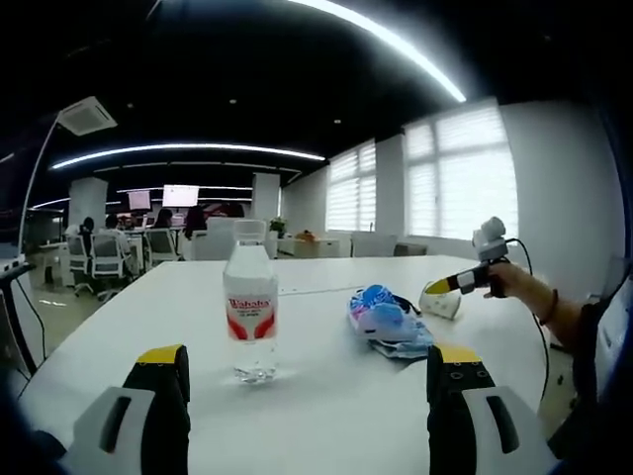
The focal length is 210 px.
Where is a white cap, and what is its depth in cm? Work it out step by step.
Pixel: (247, 230)
Edge pixels: (233, 230), (265, 230)
Apparent size = 265 - 233 = 32 px
Physical size ~ 3.0 cm
Depth = focal length * physical size / apparent size = 210 * 3.0 / 32 = 19.7 cm
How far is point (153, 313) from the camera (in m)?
0.327
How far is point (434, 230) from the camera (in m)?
2.533
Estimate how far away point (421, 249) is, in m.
2.630
